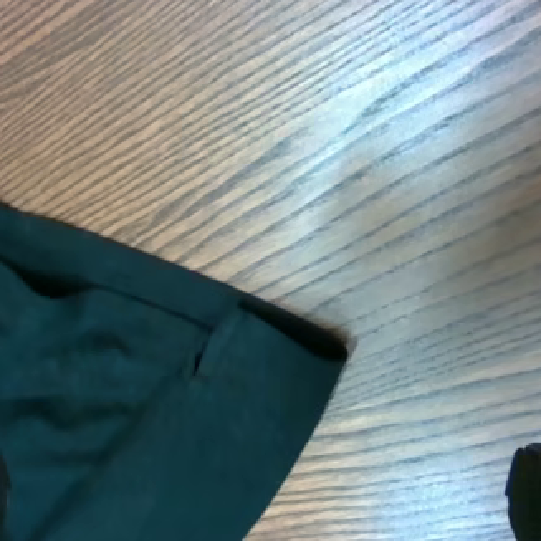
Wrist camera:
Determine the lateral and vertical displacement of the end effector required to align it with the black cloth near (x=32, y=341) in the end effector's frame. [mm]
left by 126, down by 86
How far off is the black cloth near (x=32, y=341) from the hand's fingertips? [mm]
237
